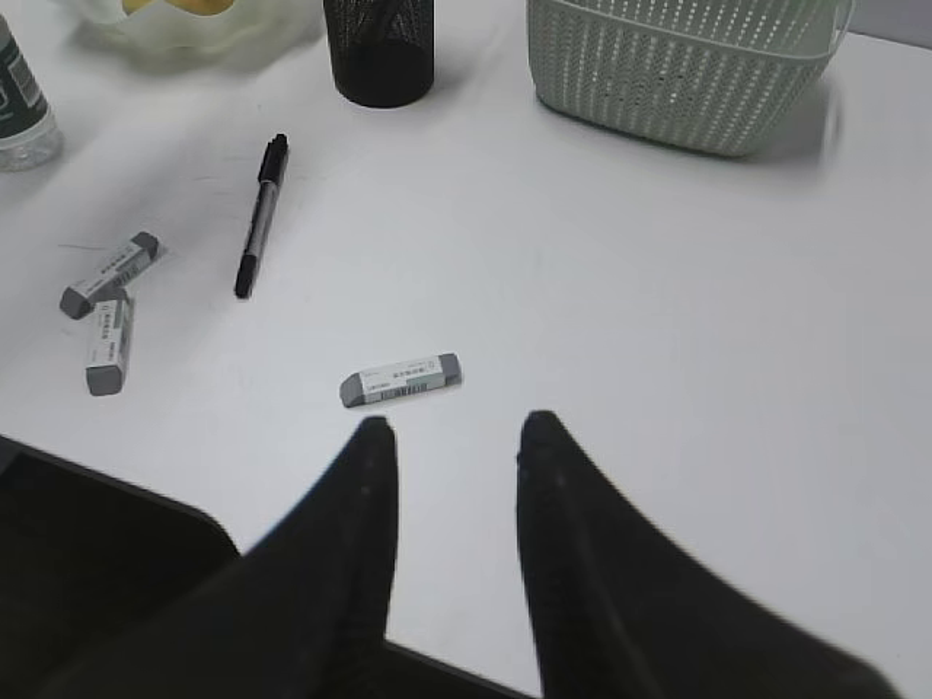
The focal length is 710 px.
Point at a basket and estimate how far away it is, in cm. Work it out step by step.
Pixel: (690, 73)
Opposite edges: (533, 78), (816, 78)
Apparent span = 816 - 533 = 283 px
Actual span: about 17.9 cm
Depth = focal length * actual span / apparent span = 710 * 17.9 / 283 = 44.9 cm
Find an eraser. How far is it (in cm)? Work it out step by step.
Pixel: (402, 379)
Opposite edges: (341, 393), (461, 367)
Apparent span = sqrt((461 - 341)^2 + (393 - 367)^2) = 123 px
Actual span: about 6.4 cm
Depth = focal length * actual span / apparent span = 710 * 6.4 / 123 = 36.9 cm
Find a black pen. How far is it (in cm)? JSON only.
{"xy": [277, 153], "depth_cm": 47.1}
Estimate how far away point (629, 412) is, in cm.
37.7
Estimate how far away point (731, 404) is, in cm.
38.3
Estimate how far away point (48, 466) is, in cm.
35.8
